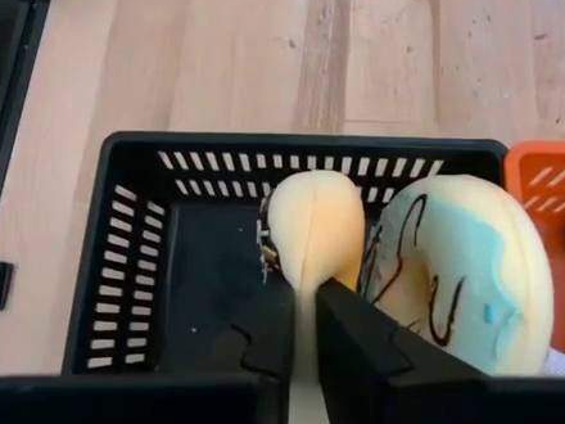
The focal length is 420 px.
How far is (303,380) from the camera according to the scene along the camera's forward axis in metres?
0.095

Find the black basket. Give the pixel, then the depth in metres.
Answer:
[135,260], 0.179 metres

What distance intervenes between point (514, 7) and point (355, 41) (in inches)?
3.26

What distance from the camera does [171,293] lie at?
0.199 meters

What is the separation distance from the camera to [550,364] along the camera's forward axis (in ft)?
0.548

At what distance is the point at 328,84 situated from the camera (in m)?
0.221

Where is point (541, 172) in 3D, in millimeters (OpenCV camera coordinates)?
(95, -14, 158)

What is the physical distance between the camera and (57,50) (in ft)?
0.784

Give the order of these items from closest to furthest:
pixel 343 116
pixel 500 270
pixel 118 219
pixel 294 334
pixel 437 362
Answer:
1. pixel 437 362
2. pixel 294 334
3. pixel 500 270
4. pixel 118 219
5. pixel 343 116

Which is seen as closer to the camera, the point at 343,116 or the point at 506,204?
the point at 506,204

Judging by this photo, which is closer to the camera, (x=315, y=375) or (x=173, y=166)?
(x=315, y=375)

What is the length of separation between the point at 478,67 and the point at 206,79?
14.0 centimetres

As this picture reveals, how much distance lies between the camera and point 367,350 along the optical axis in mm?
67

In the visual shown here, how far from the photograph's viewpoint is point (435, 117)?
21.2 cm

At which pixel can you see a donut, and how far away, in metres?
[462,287], 0.117 metres

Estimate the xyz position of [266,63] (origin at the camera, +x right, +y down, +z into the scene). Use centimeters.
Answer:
(-0.9, -8.0, 22.6)

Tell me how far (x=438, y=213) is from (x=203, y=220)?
0.377ft

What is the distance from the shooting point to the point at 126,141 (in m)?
0.163

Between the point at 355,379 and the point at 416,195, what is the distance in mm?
87
